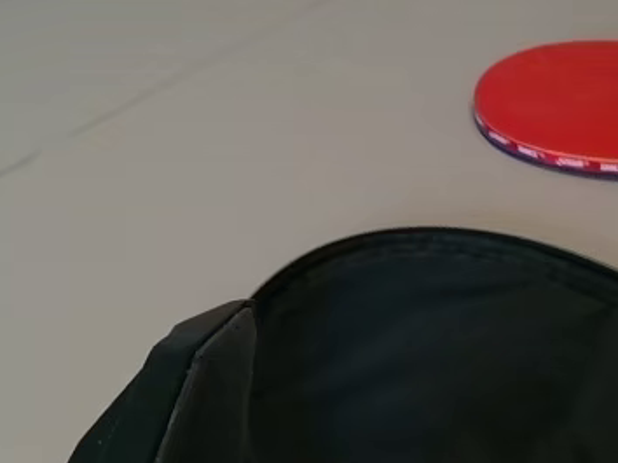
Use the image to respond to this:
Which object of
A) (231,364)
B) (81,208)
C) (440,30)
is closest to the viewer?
(231,364)

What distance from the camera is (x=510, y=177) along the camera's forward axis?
36.5 cm

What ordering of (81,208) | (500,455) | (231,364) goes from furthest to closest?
(81,208) → (500,455) → (231,364)

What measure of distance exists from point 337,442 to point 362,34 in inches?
13.92

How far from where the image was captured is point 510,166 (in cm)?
37.4

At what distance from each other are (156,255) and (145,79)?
188mm

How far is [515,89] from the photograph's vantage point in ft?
1.383

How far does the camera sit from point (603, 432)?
232 millimetres

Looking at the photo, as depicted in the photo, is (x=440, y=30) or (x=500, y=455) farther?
(x=440, y=30)

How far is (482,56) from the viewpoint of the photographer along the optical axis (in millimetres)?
477

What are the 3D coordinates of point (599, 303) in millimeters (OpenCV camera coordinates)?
(123, 30, 280)

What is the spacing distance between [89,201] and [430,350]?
0.202 m

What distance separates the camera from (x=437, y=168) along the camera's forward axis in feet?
1.238

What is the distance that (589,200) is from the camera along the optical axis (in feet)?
1.131

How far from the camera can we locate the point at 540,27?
1.667 feet

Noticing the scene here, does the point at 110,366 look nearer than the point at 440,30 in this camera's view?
Yes

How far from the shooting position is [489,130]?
1.285 feet

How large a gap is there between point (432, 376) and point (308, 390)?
4.8 cm

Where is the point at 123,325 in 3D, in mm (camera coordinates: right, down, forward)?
(-78, 40, 303)

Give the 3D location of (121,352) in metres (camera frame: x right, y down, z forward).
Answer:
(-0.076, 0.050, 0.291)

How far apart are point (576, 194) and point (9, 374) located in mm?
276

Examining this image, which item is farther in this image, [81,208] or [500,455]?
[81,208]

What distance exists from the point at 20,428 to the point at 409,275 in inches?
6.49
